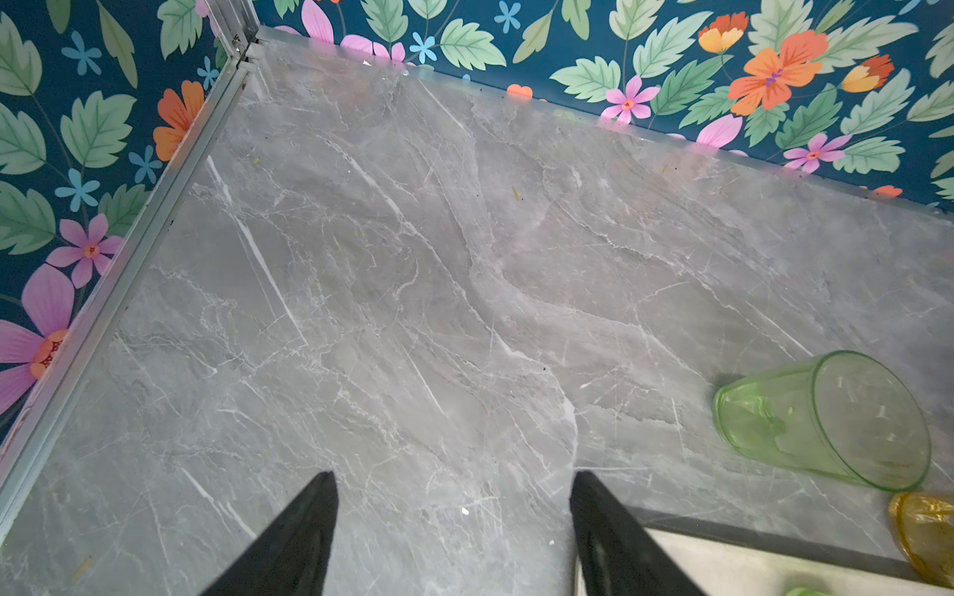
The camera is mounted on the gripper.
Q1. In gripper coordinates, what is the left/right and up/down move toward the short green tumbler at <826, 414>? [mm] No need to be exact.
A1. The gripper should go 242 millimetres right and 72 millimetres down.

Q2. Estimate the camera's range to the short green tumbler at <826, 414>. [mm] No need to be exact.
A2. 217 millimetres.

